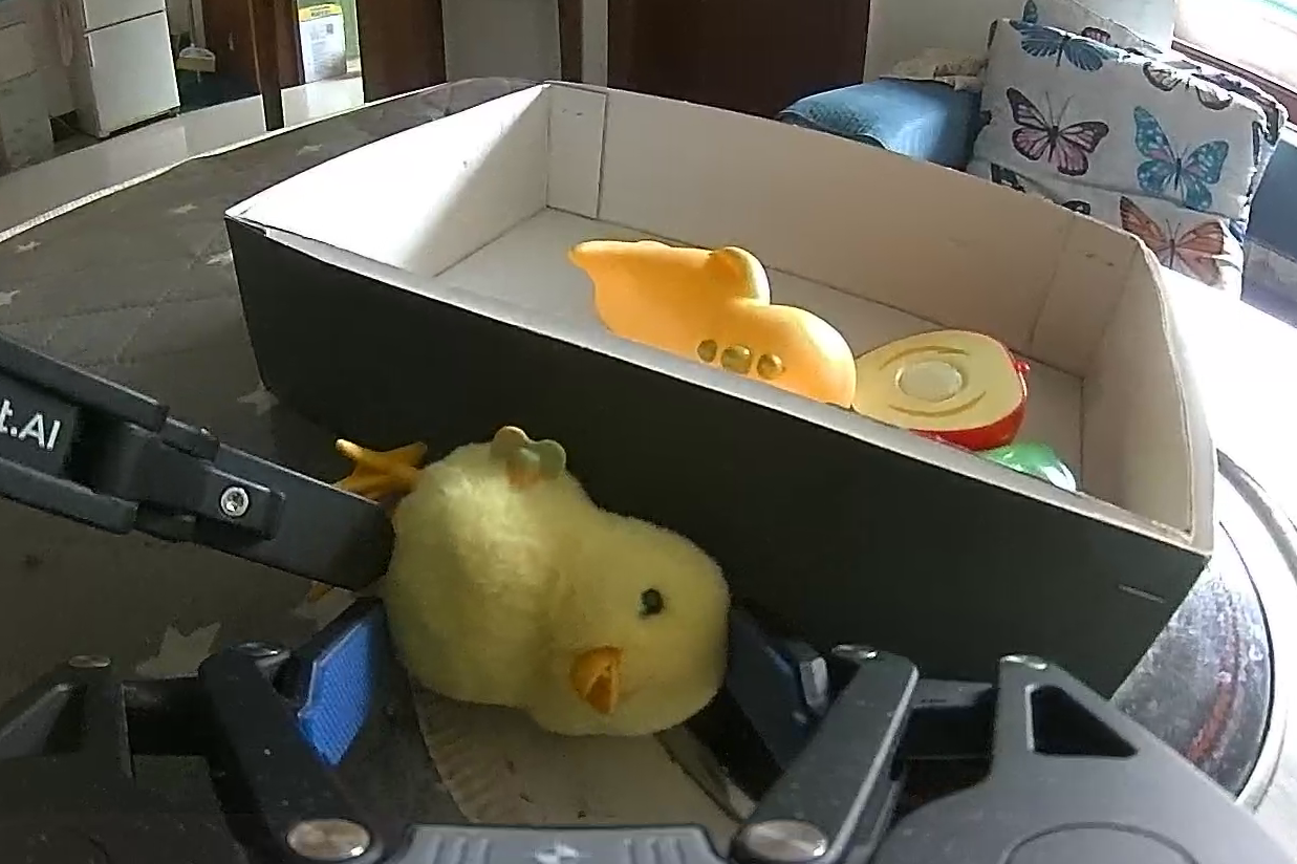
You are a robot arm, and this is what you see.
- the yellow plush chick at column 545, row 600, width
Tell me briefly.
- Looks like 6.2 centimeters.
- Which is farther out, the yellow plush chick at column 545, row 600 or the dark cardboard box at column 663, row 452? Answer in a sentence.
- It would be the dark cardboard box.
